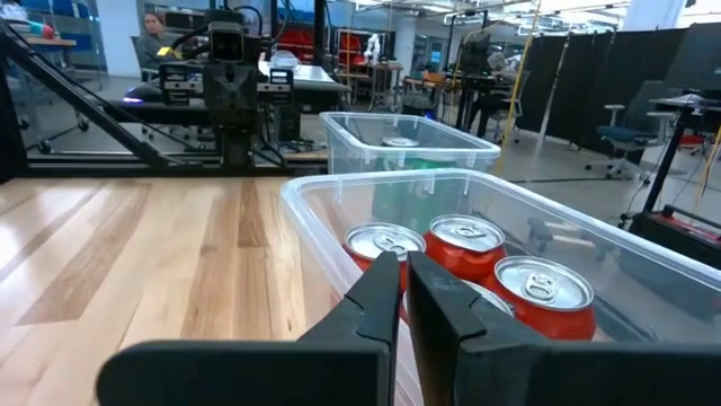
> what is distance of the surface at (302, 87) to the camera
That's 46.8 in.
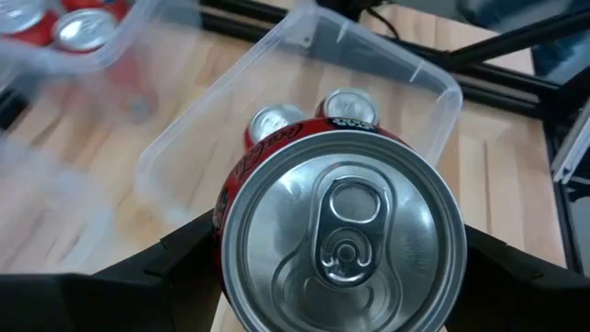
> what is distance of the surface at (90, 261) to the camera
That's 12.5 in.
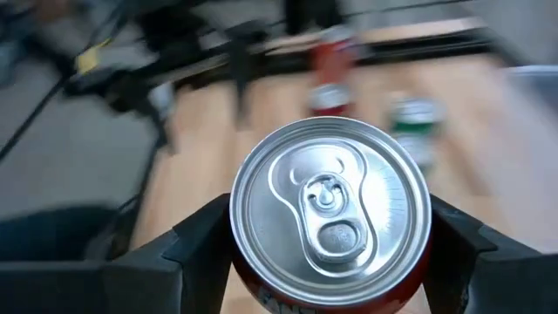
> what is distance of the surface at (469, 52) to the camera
That's 26.0 in.
